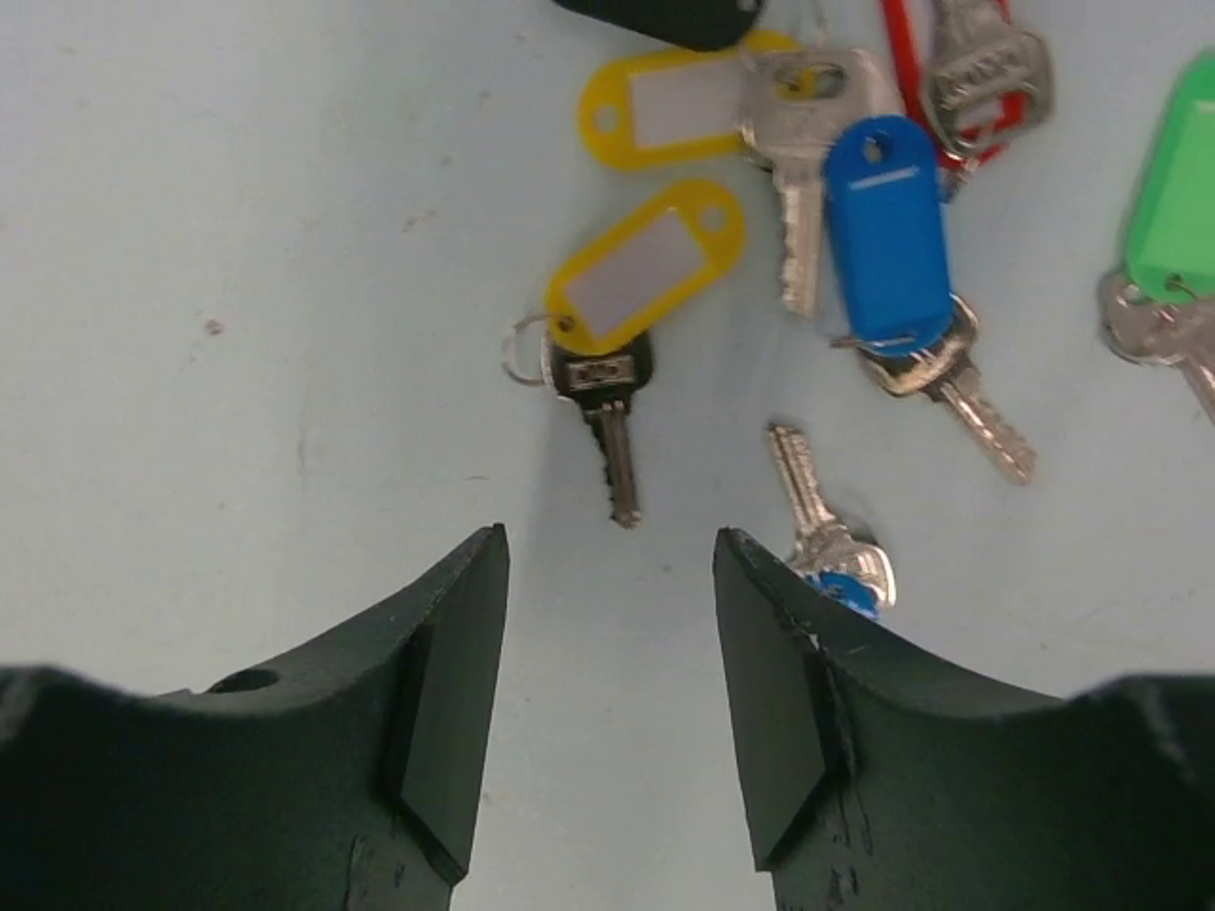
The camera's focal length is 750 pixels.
What gripper opening do I need for the blue key tag at pixel [879, 171]? (in millimeters) -> 22 mm
Does the yellow-tagged key at pixel [676, 245] measure wider than 9 mm across? -> Yes
Longest side of the blue key tag at pixel [879, 171] — how long? (in millimeters) -> 49 mm
Measure the yellow-tagged key at pixel [676, 245] for me, longest side. (in millimeters) -> 49 mm
